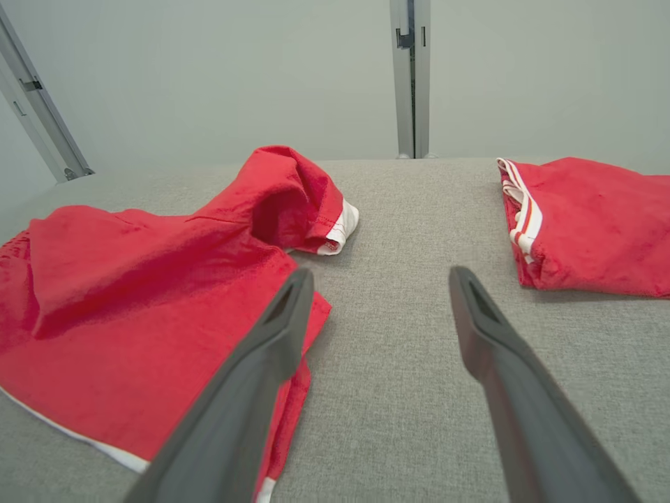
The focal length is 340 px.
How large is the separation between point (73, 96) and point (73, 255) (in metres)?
0.983

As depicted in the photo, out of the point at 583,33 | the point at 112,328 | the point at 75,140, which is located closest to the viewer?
the point at 112,328

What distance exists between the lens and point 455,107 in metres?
0.742

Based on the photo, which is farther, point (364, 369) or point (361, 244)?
point (361, 244)

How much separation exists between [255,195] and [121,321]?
139 mm

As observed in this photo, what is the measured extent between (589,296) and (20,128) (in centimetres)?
125.3

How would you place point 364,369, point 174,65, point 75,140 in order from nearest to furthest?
point 364,369
point 174,65
point 75,140

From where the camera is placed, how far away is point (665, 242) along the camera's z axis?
22.6 centimetres

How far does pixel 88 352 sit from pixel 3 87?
1029 mm

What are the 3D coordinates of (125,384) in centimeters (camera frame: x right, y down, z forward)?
(-13.5, 8.6, 23.4)

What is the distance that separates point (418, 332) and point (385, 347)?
0.97 inches

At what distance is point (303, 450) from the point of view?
7.62 inches

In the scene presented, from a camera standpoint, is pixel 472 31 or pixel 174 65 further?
pixel 174 65

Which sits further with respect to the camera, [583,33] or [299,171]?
[583,33]

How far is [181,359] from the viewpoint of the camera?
241mm

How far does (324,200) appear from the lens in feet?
0.962

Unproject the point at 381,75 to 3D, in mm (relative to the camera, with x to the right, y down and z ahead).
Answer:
(103, -389, 754)

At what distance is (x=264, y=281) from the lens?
0.875 ft

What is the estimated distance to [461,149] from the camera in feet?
2.597

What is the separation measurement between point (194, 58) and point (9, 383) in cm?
83.2

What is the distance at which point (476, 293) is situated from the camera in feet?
0.307

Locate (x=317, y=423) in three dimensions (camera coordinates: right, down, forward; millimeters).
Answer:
(-9, 99, 202)

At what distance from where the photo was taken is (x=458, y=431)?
0.600 ft
